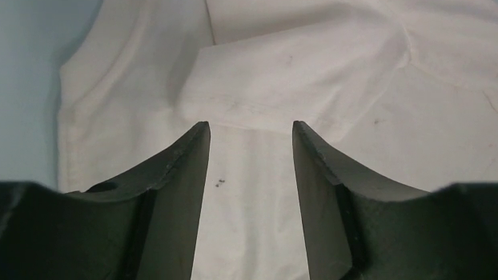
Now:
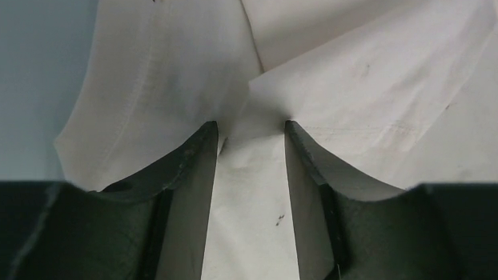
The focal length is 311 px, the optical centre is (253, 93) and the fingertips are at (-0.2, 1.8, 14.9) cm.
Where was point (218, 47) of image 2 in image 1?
[183, 26]
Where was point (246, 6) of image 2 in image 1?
[208, 3]
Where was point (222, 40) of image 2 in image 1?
[187, 21]
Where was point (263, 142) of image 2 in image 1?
[207, 103]
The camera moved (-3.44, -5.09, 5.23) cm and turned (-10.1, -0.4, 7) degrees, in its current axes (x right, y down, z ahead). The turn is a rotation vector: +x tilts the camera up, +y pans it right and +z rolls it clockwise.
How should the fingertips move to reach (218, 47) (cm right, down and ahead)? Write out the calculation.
Match in image 1: (183, 26)
Lens distortion: small
With the camera's turn undone = (183, 26) rotated by (10.1, 0.4, -7) degrees = (170, -24)
Parallax in y = -24 - 47 = -71 px
Pixels from centre = -24 - 93 = -117 px
Depth = (focal length * move down - pixels from centre * move ahead) / parallax = (311 * (-5.09) - (-117) * 5.23) / (-71) = (-1582.99 - (-611.91)) / (-71) = -971.08 / (-71) = 13.7 cm
Right of the camera = (x - centre x) * depth / focal length = (218 - 253) * 13.7 / 311 = -1.5 cm
Down from the camera = (y - centre y) * depth / focal length = (47 - 93) * 13.7 / 311 = -2.0 cm
From the fingertips = (right, down, depth) - fingertips = (-1.5, -2.0, 13.7) - (-0.2, 1.8, 14.9) = (-1.3, -3.8, -1.2) cm
Between the fingers? no
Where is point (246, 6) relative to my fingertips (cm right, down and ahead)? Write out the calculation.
Match in image 1: (208, 3)
Lens distortion: small
With the camera's turn undone = (208, 3) rotated by (10.1, 0.4, -7) degrees = (192, -53)
Parallax in y = -53 - 6 = -59 px
Pixels from centre = -53 - 93 = -146 px
Depth = (focal length * move down - pixels from centre * move ahead) / parallax = (311 * (-5.09) - (-146) * 5.23) / (-59) = (-1582.99 - (-763.58)) / (-59) = -819.41 / (-59) = 13.9 cm
Right of the camera = (x - centre x) * depth / focal length = (246 - 253) * 13.9 / 311 = -0.3 cm
Down from the camera = (y - centre y) * depth / focal length = (6 - 93) * 13.9 / 311 = -3.9 cm
From the fingertips = (right, down, depth) - fingertips = (-0.3, -3.9, 13.9) - (-0.2, 1.8, 14.9) = (-0.1, -5.7, -1.0) cm
Between the fingers? no
